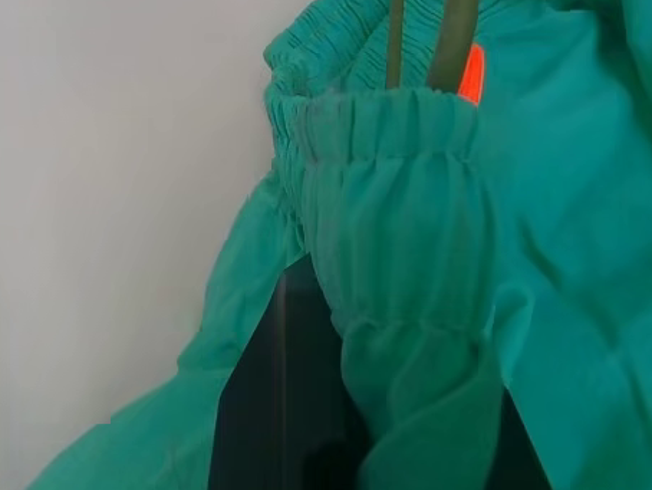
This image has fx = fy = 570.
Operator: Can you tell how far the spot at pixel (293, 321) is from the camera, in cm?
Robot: Approximately 6.6 centimeters.
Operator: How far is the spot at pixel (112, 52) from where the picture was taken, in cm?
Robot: It's roughly 22.9 centimeters from the lens.
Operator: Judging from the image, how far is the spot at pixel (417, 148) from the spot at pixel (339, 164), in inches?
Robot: About 0.4 inches.
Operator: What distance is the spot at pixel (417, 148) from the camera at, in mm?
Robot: It's about 64 millimeters away.
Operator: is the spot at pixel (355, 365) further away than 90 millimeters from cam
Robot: nope
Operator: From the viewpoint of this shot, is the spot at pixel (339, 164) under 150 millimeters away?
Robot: yep
